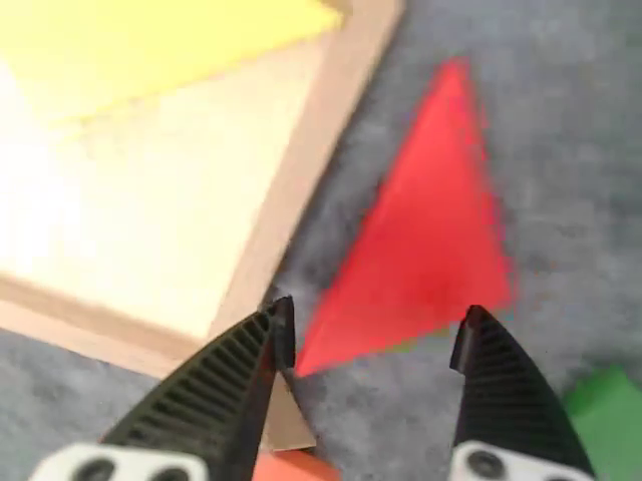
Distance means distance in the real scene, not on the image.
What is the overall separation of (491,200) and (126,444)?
0.101 meters

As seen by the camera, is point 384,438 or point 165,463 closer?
point 165,463

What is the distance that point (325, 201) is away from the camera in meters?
0.123

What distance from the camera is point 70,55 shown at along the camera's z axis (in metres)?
0.100

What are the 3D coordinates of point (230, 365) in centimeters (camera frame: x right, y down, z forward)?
(-1.8, 2.8, 9.6)

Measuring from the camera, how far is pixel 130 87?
0.103 metres

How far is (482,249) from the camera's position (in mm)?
121

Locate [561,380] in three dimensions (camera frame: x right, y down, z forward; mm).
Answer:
(77, 46, 145)

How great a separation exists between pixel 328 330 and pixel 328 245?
2.5cm

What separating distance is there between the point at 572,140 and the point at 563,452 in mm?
76

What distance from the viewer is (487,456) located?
72mm

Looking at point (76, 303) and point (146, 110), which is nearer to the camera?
point (146, 110)

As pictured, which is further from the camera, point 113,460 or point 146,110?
point 146,110

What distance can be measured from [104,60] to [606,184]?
0.126 m

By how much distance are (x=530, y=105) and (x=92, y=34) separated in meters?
0.102

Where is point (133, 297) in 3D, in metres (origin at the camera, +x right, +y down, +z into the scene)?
(-0.053, 0.018, 0.132)

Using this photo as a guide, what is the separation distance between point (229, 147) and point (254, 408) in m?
0.062

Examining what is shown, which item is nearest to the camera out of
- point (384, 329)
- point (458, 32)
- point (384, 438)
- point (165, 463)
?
point (165, 463)

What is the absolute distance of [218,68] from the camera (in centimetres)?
10.1

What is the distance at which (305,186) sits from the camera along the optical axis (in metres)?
0.112

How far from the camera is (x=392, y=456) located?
15.8cm

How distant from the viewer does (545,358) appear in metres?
0.142

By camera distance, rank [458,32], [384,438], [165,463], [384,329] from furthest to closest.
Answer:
[384,438] > [384,329] > [458,32] > [165,463]
